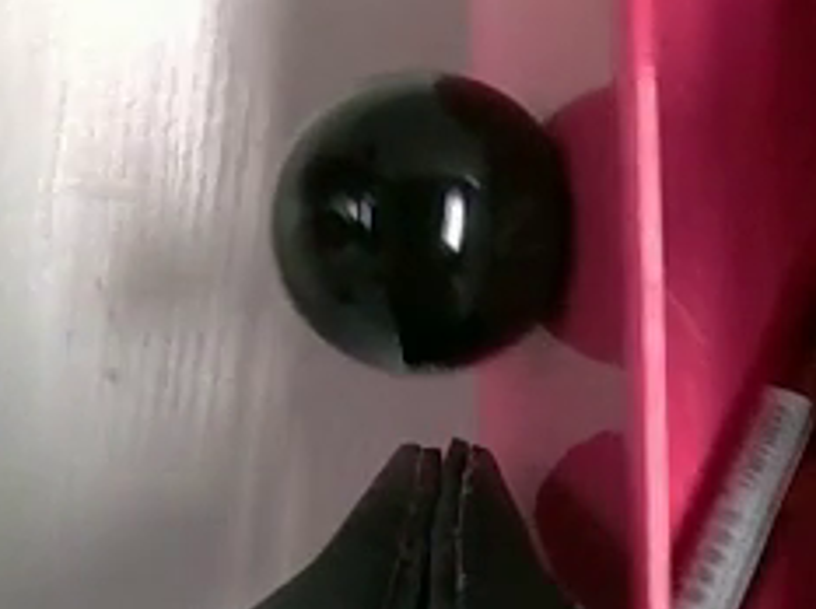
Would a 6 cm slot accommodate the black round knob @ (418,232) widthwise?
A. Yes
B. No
A
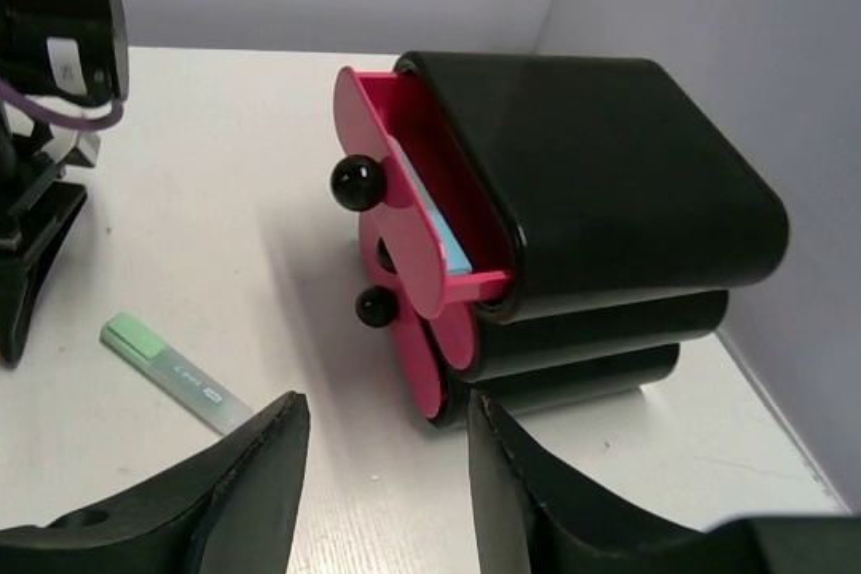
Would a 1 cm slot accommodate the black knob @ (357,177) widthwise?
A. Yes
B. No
B
